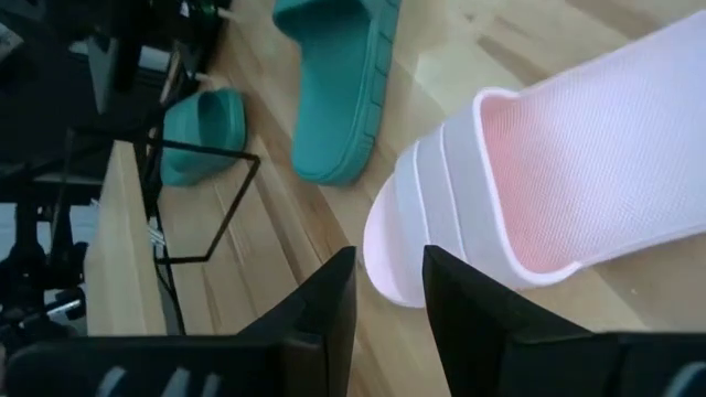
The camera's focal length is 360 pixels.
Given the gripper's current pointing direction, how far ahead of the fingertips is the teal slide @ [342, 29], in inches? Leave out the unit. 9.4
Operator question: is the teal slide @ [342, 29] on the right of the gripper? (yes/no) no
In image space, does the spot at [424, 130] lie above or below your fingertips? above
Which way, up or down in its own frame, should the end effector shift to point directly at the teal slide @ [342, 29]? up
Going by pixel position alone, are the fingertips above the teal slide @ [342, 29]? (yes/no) no
